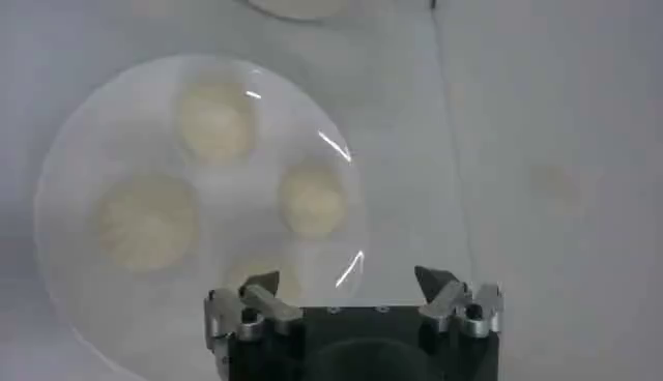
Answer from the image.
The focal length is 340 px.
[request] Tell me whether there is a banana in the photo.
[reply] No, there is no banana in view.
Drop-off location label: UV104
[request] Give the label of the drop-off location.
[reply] UV104
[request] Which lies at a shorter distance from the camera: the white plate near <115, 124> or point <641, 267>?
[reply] The white plate near <115, 124>.
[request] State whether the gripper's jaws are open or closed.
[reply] The gripper's jaws are open.
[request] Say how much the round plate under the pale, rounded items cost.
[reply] I can't tell what the plate cost from a photo.
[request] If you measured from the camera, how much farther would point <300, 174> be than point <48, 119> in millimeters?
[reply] 119mm.
